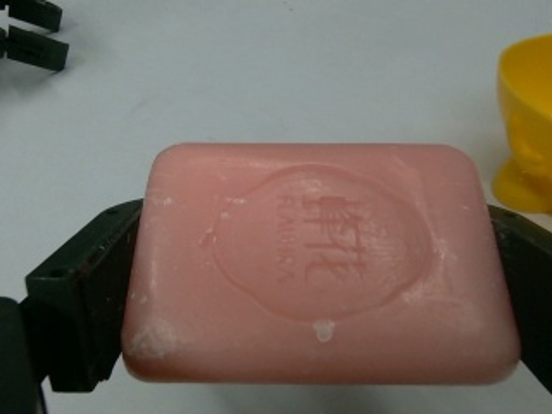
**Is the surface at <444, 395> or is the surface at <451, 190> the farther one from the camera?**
The surface at <444, 395>

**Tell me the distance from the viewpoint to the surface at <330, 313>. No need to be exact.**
7 centimetres

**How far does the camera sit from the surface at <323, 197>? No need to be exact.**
8 centimetres

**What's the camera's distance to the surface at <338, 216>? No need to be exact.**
8 centimetres

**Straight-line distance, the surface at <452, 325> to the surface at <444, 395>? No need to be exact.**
8 centimetres

